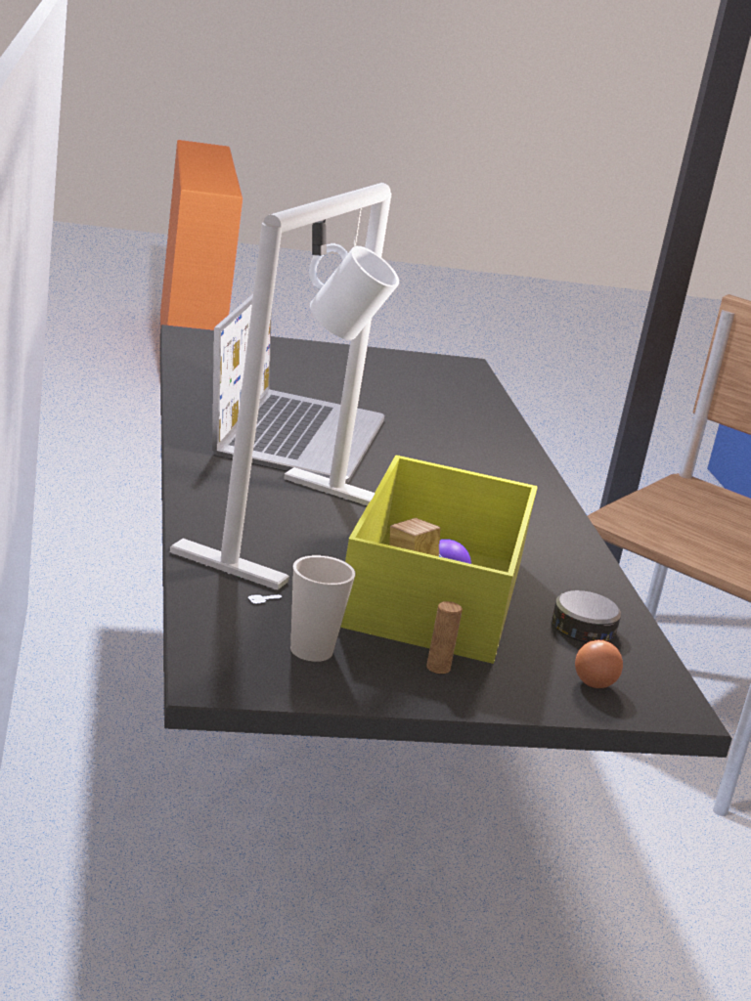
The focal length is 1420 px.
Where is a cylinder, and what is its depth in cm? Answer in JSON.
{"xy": [444, 637], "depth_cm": 165.3}
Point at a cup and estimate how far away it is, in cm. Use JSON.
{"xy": [318, 605], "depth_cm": 161.7}
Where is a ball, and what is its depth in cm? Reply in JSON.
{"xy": [598, 664], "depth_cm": 166.9}
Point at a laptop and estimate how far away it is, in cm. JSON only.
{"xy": [281, 413], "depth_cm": 235.6}
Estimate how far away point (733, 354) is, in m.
2.845
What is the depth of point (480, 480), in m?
1.950
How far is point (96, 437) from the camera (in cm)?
387.1
